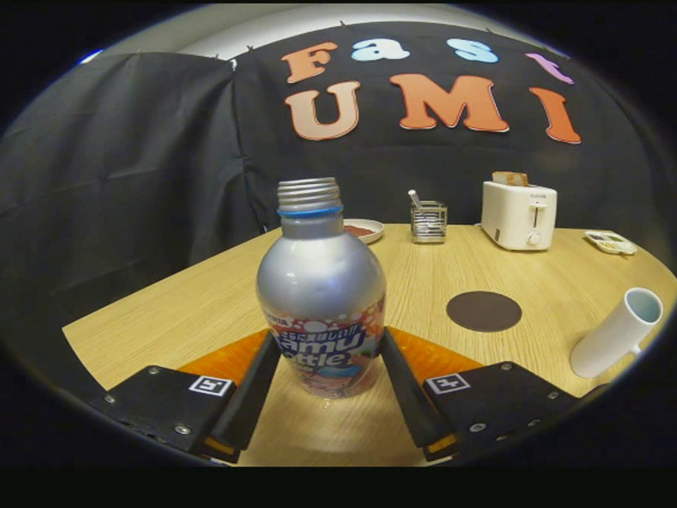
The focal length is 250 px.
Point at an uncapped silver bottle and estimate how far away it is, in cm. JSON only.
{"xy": [321, 296], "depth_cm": 10.3}
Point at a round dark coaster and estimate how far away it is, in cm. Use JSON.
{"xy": [483, 311], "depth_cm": 26.2}
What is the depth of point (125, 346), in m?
0.241
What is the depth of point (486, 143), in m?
0.614
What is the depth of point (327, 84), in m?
0.796
